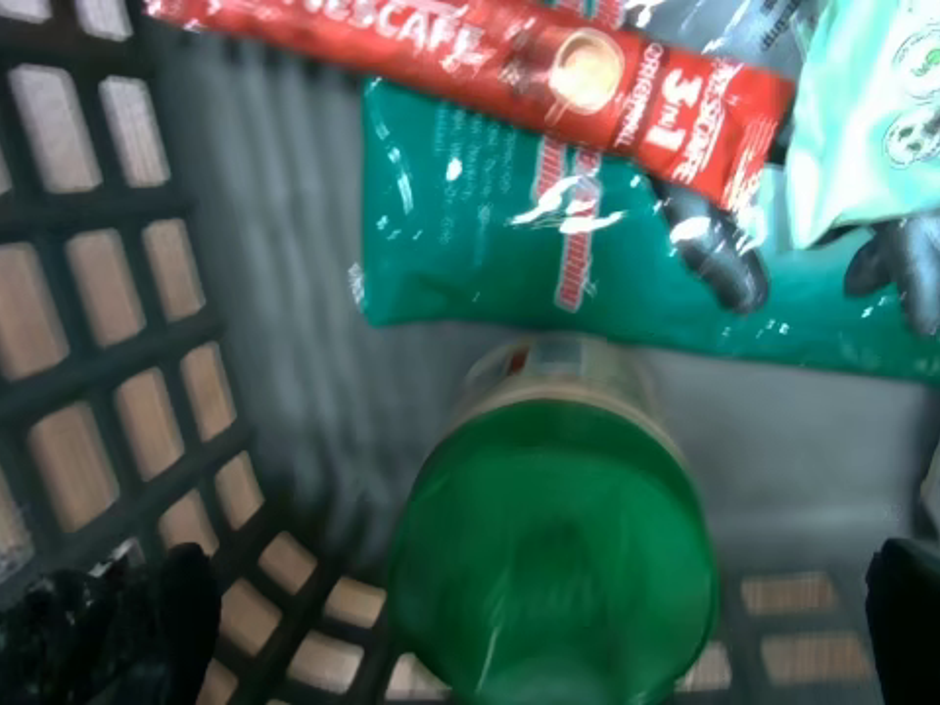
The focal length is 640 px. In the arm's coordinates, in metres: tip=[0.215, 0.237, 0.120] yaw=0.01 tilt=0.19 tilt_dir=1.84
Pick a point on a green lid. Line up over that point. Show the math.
Green lid: at (555, 576)
Where the gripper would land: (546, 504)
Gap right in the picture ≈ 0.002 m
Gap up in the picture ≈ -0.014 m
Picture right, in the arm's axes = (cos(yaw), sin(yaw)) = (cos(0.01), sin(0.01)) = (1.000, 0.010)
Picture up, in the arm's axes = (-sin(yaw), cos(yaw)) = (-0.010, 1.000)
Move = gap right × picture right + gap up × picture up = 0.002 × (1.000, 0.010) + (-0.014) × (-0.010, 1.000) = (0.002, -0.014) m
New position = tip + move = (0.215, 0.237) + (0.002, -0.014) = (0.217, 0.223) m
Distance to move = √(0.002² + (-0.014)²) = 0.014 m
Already lined up (within 0.02 m)? 0.014 < 0.02, so yes
